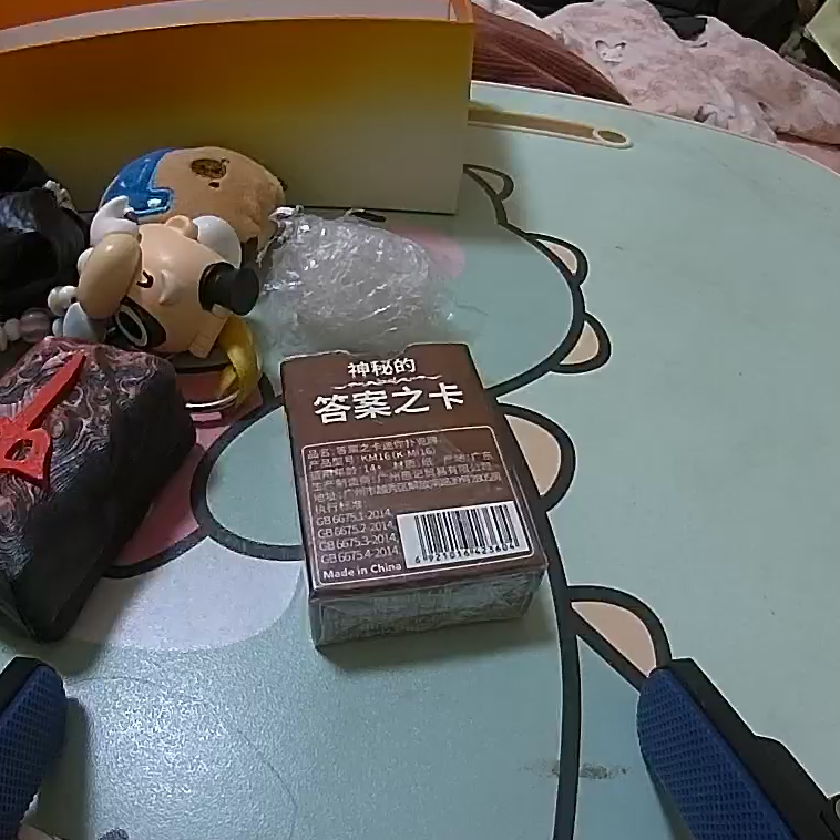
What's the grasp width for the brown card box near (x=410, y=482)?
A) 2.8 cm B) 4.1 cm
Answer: B) 4.1 cm
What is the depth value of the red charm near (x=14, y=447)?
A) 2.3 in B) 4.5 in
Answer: B) 4.5 in
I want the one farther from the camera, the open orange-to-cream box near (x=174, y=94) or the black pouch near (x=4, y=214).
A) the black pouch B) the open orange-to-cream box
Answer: B) the open orange-to-cream box
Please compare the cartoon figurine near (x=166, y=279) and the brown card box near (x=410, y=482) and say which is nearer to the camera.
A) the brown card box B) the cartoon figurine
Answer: A) the brown card box
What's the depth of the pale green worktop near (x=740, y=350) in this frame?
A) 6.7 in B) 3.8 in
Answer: A) 6.7 in
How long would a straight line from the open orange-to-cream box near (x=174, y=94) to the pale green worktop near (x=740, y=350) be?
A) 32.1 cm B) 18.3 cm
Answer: B) 18.3 cm
